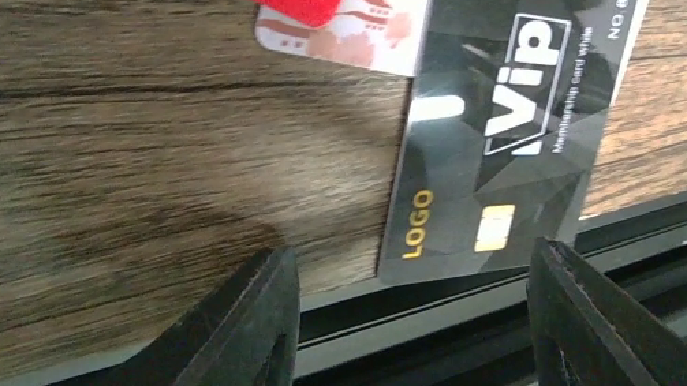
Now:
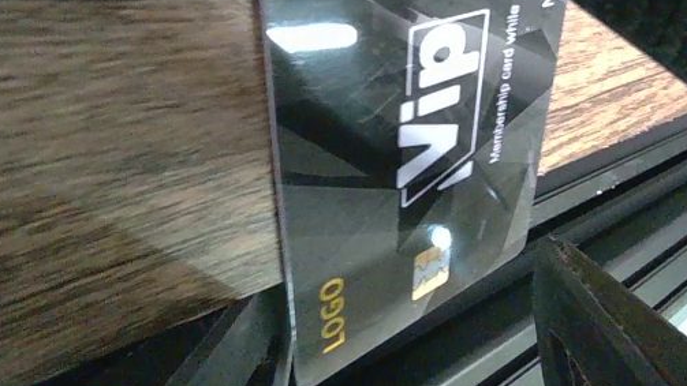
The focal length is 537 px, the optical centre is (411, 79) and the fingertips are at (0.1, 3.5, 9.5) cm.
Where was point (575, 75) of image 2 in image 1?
[638, 132]
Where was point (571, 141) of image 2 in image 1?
[639, 185]
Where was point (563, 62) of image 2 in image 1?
[624, 122]
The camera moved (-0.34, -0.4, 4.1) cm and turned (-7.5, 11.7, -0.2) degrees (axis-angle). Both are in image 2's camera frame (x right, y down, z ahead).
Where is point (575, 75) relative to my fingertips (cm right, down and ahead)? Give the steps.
Same point in image 1: (638, 132)
Lens distortion: small
Without the rotation = (638, 132) rotated by (7.5, -11.7, 0.2) degrees = (517, 61)
Shift in x = 517 - 575 = -58 px
Pixels from centre = 517 - 411 = 106 px
Depth = (focal length · move right - pixels from centre · move ahead) / shift = (537 · (-0.34) - 106 · 4.1) / (-58) = (-182.58 - 434.6) / (-58) = -617.18 / (-58) = 10.6 cm
Right of the camera = (x - centre x) · depth / focal length = (575 - 411) · 10.6 / 537 = 3.2 cm
Down from the camera = (y - centre y) · depth / focal length = (75 - 79) · 10.6 / 537 = -0.1 cm
Offset = (right, down, depth) - fingertips = (3.2, -0.1, 10.6) - (0.1, 3.5, 9.5) = (3.1, -3.6, 1.1) cm
Between the fingers? no
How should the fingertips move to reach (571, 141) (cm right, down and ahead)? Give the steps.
Same point in image 1: (639, 185)
Lens distortion: small
Without the rotation = (639, 185) rotated by (7.5, -11.7, 0.2) degrees = (515, 110)
Shift in x = 515 - 571 = -56 px
Pixels from centre = 515 - 411 = 104 px
Depth = (focal length · move right - pixels from centre · move ahead) / shift = (537 · (-0.34) - 104 · 4.1) / (-56) = (-182.58 - 426.4) / (-56) = -608.98 / (-56) = 10.9 cm
Right of the camera = (x - centre x) · depth / focal length = (571 - 411) · 10.9 / 537 = 3.2 cm
Down from the camera = (y - centre y) · depth / focal length = (141 - 79) · 10.9 / 537 = 1.3 cm
Offset = (right, down, depth) - fingertips = (3.2, 1.3, 10.9) - (0.1, 3.5, 9.5) = (3.1, -2.2, 1.4) cm
Between the fingers? no
